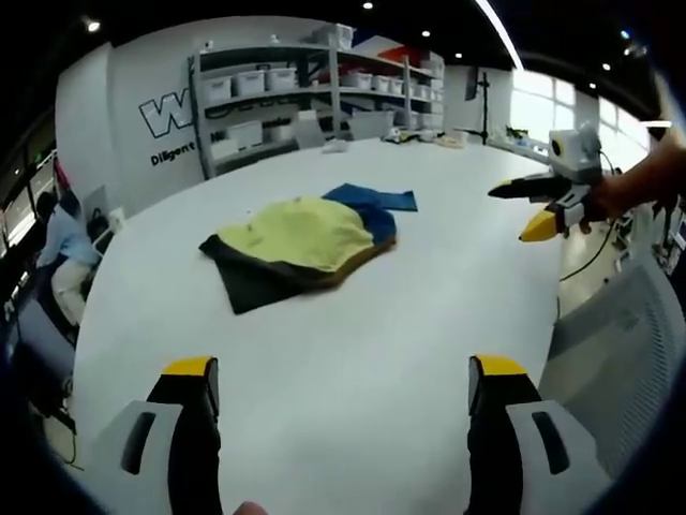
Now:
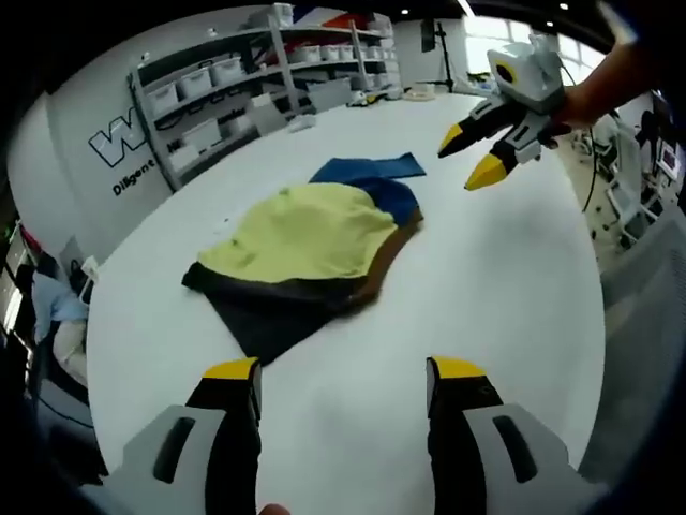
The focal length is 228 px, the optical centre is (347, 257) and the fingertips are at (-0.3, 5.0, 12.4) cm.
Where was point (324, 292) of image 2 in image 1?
[300, 273]
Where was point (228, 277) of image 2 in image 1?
[237, 250]
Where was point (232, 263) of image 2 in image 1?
[243, 242]
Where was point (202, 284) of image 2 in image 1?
[213, 252]
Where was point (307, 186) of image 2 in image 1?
[316, 199]
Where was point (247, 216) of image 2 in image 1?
[264, 211]
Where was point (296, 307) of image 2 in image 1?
[277, 280]
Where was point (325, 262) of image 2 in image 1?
[309, 255]
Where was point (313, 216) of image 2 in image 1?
[312, 221]
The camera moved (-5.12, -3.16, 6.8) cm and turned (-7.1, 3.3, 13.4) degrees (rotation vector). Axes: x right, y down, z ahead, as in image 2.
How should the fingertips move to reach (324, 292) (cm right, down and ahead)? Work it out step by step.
Same point in image 1: (300, 273)
Lens distortion: small
Corrected for the turn = (300, 273) rotated by (7.1, -3.3, -13.4) degrees = (288, 257)
Shift in x = 288 − 324 = -36 px
Pixels from centre = 288 − 347 = -59 px
Depth = (focal length × move right − pixels from centre × move ahead) / shift = (228 × (-5.12) − (-59) × 6.8) / (-36) = (-1167.36 − (-401.2)) / (-36) = -766.16 / (-36) = 21.3 cm
Right of the camera = (x − centre x) × depth / focal length = (324 − 347) × 21.3 / 228 = -2.1 cm
Down from the camera = (y − centre y) × depth / focal length = (292 − 257) × 21.3 / 228 = 3.3 cm
Offset = (right, down, depth) − fingertips = (-2.1, 3.3, 21.3) − (-0.3, 5.0, 12.4) = (-1.8, -1.7, 8.9) cm
Between the fingers? no
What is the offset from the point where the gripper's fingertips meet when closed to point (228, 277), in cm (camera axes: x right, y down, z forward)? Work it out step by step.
Same point in image 1: (237, 250)
Lens distortion: small
Corrected for the turn = (237, 250) rotated by (7.1, -3.3, -13.4) degrees = (218, 249)
Shift in y = 249 − 277 = -28 px
Pixels from centre = 249 − 257 = -8 px
Depth = (focal length × move down − pixels from centre × move ahead) / shift = (228 × (-3.16) − (-8) × 6.8) / (-28) = (-720.48 − (-54.4)) / (-28) = -666.08 / (-28) = 23.8 cm
Right of the camera ≈ -13.8 cm
Down from the camera ≈ 2.3 cm
Offset = (right, down, depth) − fingertips = (-13.8, 2.3, 23.8) − (-0.3, 5.0, 12.4) = (-13.5, -2.7, 11.4) cm
Between the fingers? no
